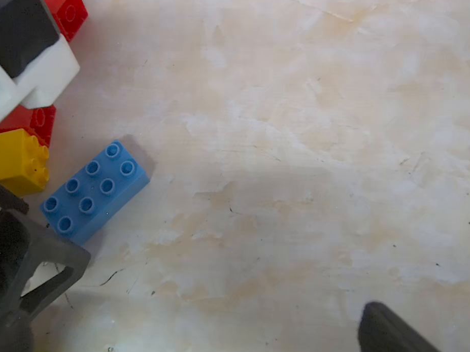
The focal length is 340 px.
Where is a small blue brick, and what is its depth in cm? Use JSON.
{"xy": [94, 194], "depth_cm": 22.0}
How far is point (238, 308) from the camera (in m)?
0.20
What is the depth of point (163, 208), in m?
0.23
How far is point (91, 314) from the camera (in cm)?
20.9
